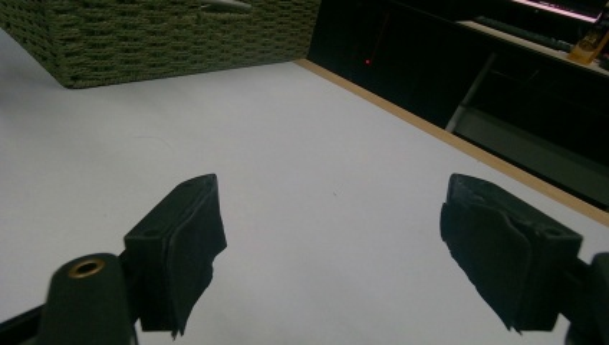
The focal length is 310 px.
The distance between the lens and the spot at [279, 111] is 37.9 centimeters.
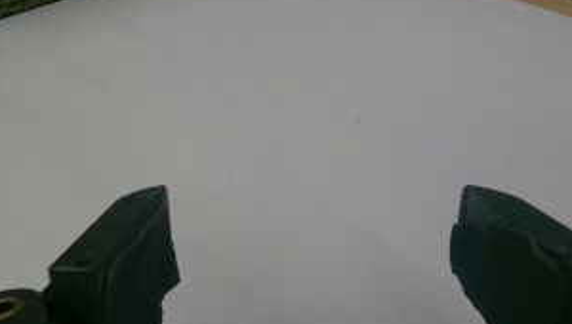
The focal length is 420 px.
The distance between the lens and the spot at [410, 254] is 16.8 centimeters.
